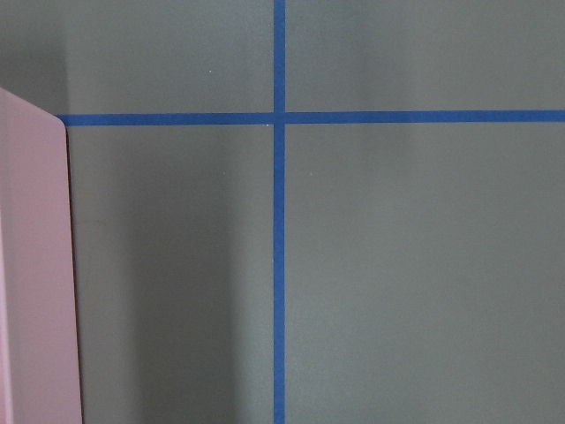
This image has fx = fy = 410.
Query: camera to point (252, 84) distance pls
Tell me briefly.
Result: Looks like 356 millimeters.
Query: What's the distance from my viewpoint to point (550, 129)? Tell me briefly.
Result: Close to 352 millimeters.
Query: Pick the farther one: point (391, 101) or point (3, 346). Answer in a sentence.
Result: The more distant is point (391, 101).
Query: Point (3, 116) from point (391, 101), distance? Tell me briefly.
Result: 292 millimeters
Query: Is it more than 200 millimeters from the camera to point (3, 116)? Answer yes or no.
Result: yes
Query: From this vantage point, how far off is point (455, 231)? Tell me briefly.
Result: Roughly 357 millimeters from the viewpoint.
